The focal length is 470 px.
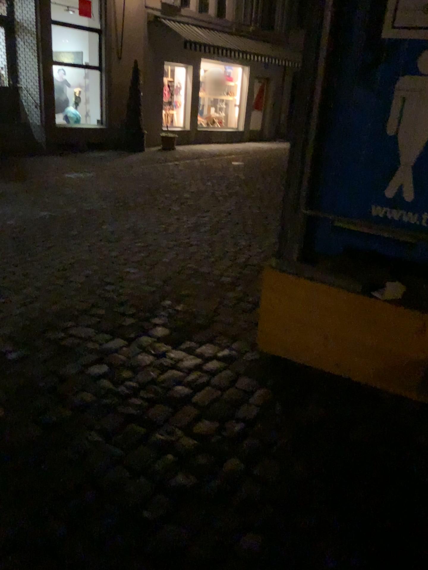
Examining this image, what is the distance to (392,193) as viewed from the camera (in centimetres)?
219

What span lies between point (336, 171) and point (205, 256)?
220cm

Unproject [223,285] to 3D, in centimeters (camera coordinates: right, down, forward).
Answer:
(8, 5, 372)

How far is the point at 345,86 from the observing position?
2.25 metres

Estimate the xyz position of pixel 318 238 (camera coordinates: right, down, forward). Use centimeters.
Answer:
(55, -21, 246)

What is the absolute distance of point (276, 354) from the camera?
2.62 meters

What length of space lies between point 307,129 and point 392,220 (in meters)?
0.59

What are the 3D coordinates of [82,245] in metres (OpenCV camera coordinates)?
(-1.30, -0.34, 4.70)

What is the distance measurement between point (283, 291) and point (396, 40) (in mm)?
1254

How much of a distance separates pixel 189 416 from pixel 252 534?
2.24 feet

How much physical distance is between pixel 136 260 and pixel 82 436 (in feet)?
7.85

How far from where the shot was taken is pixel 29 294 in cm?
359

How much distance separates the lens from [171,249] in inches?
181

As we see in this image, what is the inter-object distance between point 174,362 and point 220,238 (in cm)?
251

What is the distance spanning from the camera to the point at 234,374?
8.26 ft

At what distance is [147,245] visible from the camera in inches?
186

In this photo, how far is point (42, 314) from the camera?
128 inches

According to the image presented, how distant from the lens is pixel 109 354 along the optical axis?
272 cm
